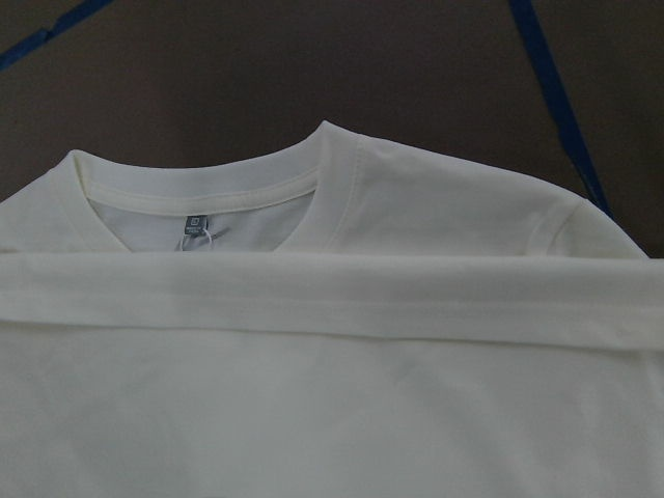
Between the point at 320,437 and the point at 88,341, the lens is nearest to the point at 320,437.
From where the picture was taken, the point at 219,34 is about 28.2 cm away.
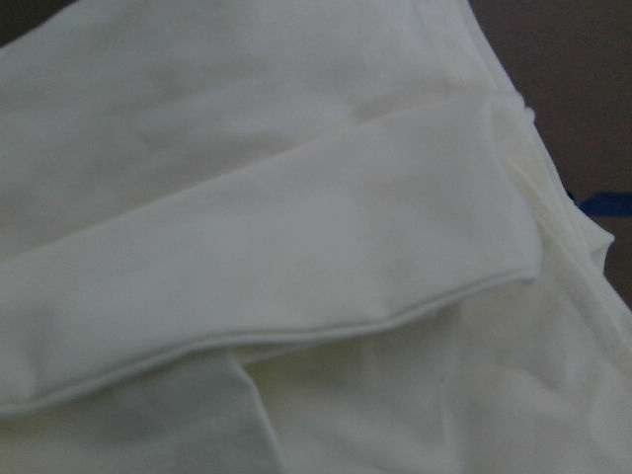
From where the picture was taken, the point at 195,459 is about 14.6 cm away.
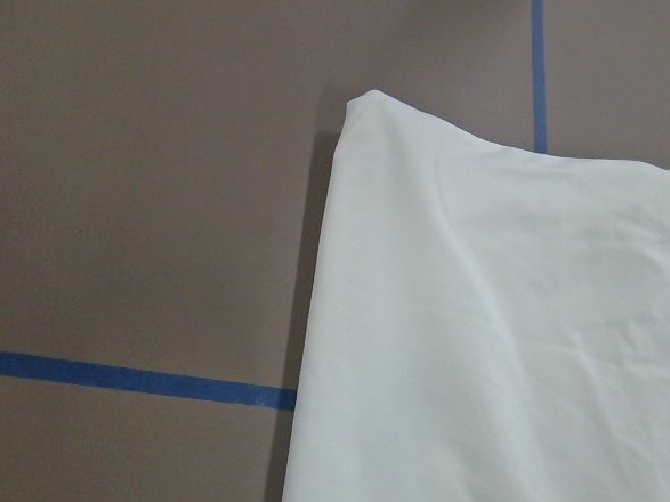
From where the picture was taken, the point at 365,121 is about 29.1 cm away.
